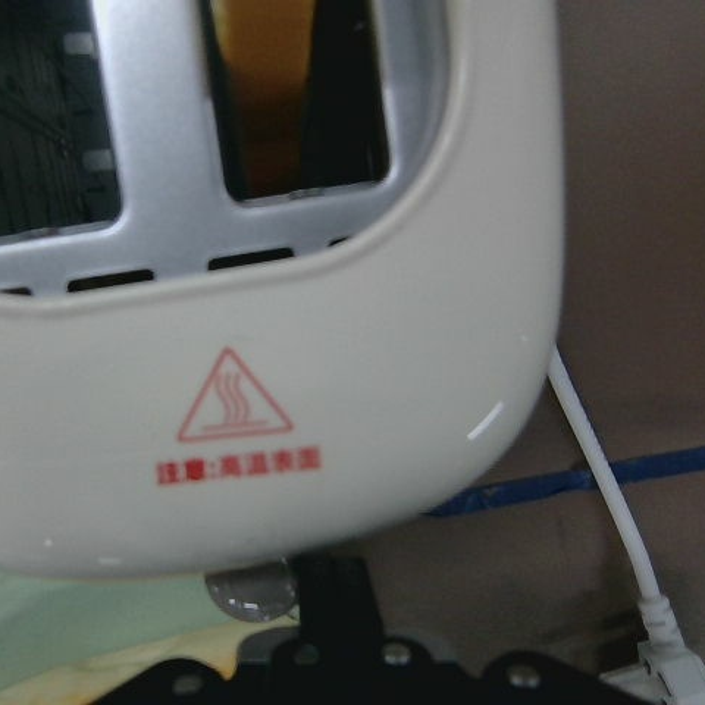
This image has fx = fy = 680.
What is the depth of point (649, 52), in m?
0.261
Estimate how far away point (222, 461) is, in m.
0.106
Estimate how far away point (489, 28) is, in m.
0.101
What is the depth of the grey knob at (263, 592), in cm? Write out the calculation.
Actual size: about 1.5 cm
Edge pixels: (214, 602), (295, 587)
Apparent size = sqrt((295 - 214)^2 + (602 - 587)^2) = 82 px
Depth = focal length * actual size / apparent size = 680 * 1.5 / 82 = 12.4 cm
